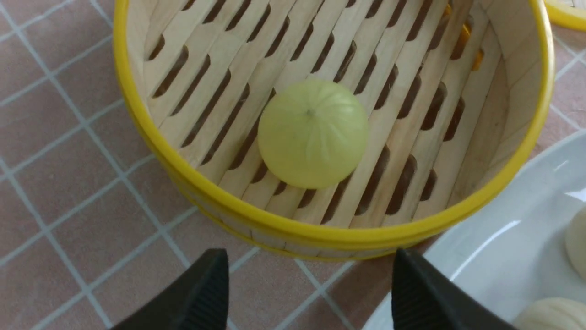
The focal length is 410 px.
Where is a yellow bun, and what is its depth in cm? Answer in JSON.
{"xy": [313, 133], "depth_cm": 18.9}
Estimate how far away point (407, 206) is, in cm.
21.6
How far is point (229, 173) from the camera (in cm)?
21.2
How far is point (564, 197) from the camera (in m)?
0.25
